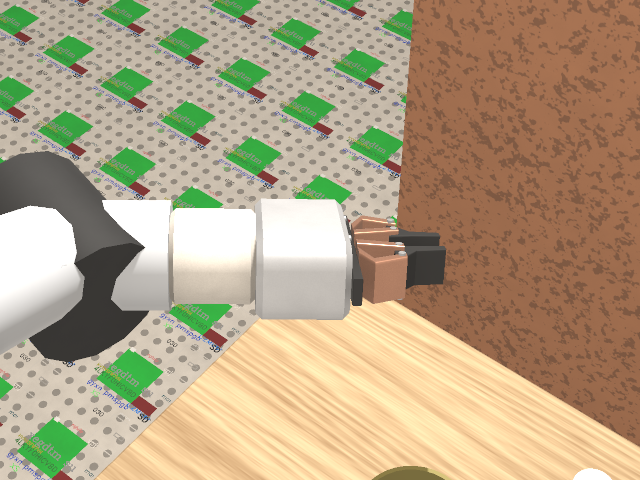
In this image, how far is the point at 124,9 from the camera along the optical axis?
9.284 feet

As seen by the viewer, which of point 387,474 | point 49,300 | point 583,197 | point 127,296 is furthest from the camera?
point 583,197

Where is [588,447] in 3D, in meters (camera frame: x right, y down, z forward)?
(0.220, 0.170, 0.910)

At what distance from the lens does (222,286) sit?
0.679 m

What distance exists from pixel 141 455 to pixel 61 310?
0.310 m

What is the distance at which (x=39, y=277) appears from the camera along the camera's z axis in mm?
587

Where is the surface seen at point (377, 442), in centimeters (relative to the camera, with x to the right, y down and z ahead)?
(4.7, 16.6, 91.4)

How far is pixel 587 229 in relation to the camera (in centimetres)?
100.9

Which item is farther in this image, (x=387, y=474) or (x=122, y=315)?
(x=387, y=474)

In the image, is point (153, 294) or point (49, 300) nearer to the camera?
point (49, 300)

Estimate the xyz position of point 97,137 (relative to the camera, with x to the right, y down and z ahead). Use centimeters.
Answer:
(-50.4, -23.2, 252.0)

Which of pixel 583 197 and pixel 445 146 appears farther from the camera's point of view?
pixel 445 146

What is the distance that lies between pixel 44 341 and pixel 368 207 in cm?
174.5

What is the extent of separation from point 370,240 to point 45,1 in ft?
7.731

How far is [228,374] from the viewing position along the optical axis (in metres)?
0.958

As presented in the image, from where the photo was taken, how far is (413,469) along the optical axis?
2.595 ft

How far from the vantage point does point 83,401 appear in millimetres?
2057

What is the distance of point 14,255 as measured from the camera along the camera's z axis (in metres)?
0.572

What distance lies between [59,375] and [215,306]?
1.074 ft

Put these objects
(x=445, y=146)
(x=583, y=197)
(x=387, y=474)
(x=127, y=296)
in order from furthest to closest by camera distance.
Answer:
(x=445, y=146) → (x=583, y=197) → (x=387, y=474) → (x=127, y=296)

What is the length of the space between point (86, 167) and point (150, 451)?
1.629 m

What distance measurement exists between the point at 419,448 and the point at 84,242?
0.383 metres

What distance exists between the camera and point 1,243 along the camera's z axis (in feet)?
1.877
